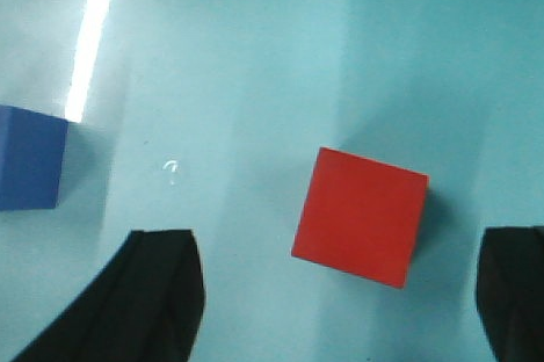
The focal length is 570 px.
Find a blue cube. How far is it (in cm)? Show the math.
Location: (8, 157)
Opposite edges: (8, 210), (14, 107)
Size in pixels = √((14 - 8)² + (210 - 107)²) = 103 px
True size ≈ 3.5 cm
Depth = focal length · true size / size in pixels = 570 · 3.5 / 103 = 19.4 cm
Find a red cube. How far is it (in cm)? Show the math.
Location: (361, 216)
Opposite edges: (305, 202), (418, 233)
Size in pixels = √((418 - 305)² + (233 - 202)²) = 117 px
True size ≈ 3.5 cm
Depth = focal length · true size / size in pixels = 570 · 3.5 / 117 = 17.1 cm
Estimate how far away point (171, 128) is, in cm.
22.6
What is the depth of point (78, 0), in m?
0.24
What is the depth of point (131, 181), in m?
0.22
